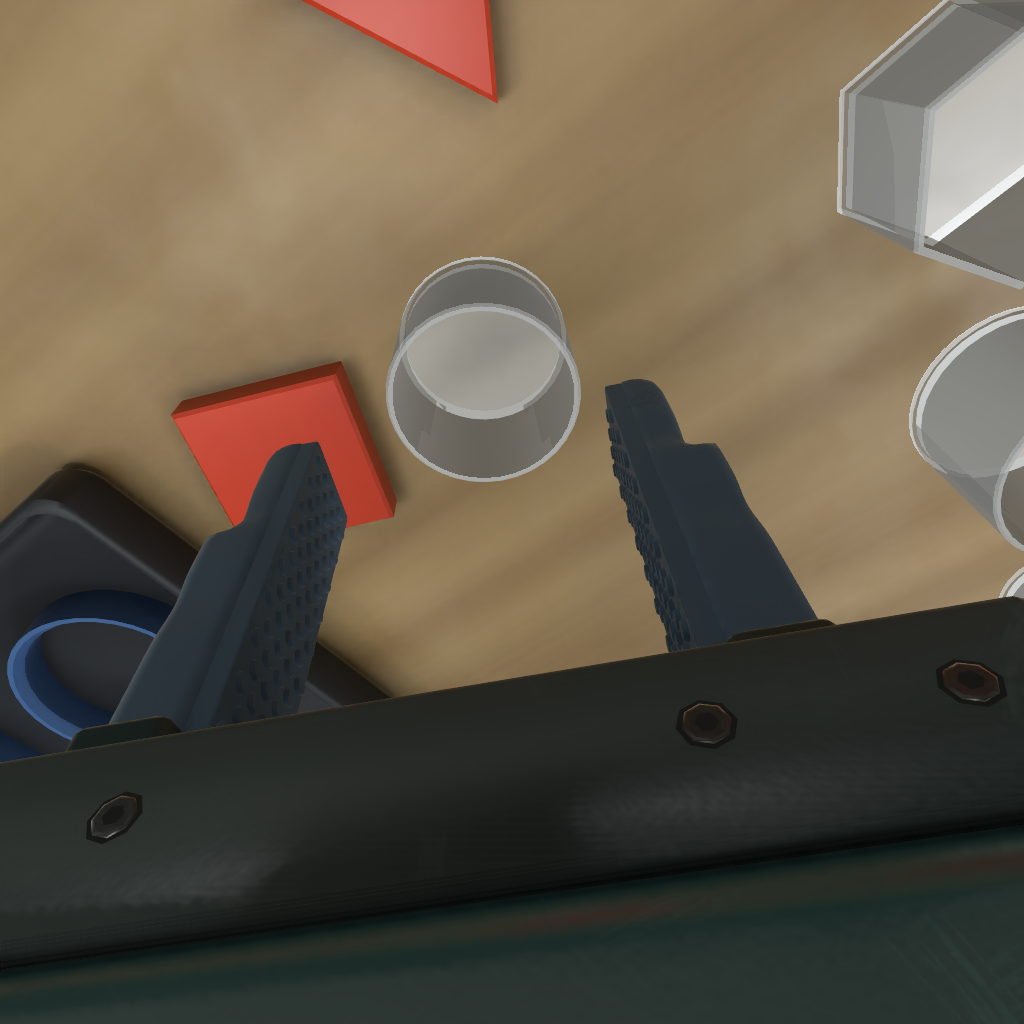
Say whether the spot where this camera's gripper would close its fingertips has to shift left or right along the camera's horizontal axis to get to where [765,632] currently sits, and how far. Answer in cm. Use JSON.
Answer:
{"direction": "right", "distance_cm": 3.7}

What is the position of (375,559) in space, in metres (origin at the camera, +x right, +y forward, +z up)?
(-0.044, 0.237, -0.015)

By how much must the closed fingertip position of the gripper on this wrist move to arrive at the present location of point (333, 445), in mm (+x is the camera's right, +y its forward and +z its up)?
(-41, 50, 6)

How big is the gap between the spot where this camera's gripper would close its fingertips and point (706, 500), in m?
0.060

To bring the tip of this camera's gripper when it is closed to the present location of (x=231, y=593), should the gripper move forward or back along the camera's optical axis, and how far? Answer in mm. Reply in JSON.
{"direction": "back", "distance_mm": 44}

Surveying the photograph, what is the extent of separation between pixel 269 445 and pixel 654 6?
14.0 cm

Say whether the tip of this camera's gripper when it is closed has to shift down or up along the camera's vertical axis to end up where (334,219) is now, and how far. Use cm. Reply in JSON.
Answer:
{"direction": "up", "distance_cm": 6.0}

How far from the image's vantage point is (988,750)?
53 mm

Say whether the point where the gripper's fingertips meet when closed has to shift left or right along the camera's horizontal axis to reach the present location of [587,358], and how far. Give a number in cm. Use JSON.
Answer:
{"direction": "right", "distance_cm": 2.9}

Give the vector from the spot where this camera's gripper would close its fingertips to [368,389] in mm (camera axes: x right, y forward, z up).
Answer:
(-31, 52, 22)

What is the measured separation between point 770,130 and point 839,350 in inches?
2.45

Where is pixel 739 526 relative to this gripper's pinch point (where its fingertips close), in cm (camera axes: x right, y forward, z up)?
(4.0, -5.3, -1.4)

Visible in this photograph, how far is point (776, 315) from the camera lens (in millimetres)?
196

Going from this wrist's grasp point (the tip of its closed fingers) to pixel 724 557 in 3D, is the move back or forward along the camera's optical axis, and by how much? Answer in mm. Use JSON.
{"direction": "back", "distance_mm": 58}

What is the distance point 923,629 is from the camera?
6.3 cm

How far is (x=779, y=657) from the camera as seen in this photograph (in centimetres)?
6.3

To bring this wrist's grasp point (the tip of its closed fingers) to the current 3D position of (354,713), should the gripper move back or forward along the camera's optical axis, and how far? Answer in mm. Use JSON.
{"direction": "back", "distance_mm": 85}

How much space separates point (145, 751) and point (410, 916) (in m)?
0.032

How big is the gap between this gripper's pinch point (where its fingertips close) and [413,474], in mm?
71

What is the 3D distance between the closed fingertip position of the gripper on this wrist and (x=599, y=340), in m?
0.066
